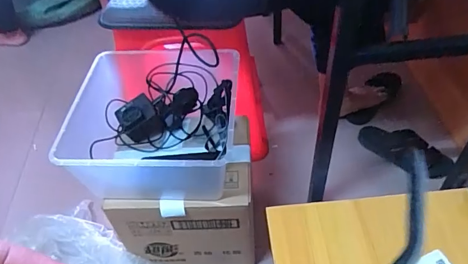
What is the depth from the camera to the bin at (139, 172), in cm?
78.3
